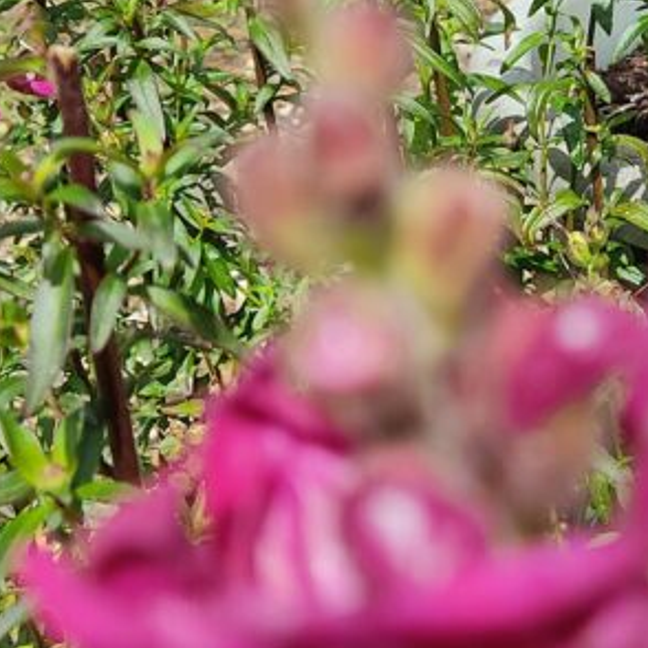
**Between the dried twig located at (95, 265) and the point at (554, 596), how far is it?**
about 29.5 cm

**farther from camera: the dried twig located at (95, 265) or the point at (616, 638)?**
the dried twig located at (95, 265)

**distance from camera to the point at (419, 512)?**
about 45.7 cm

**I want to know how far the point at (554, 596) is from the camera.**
about 44.9 cm

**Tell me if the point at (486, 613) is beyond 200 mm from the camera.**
yes

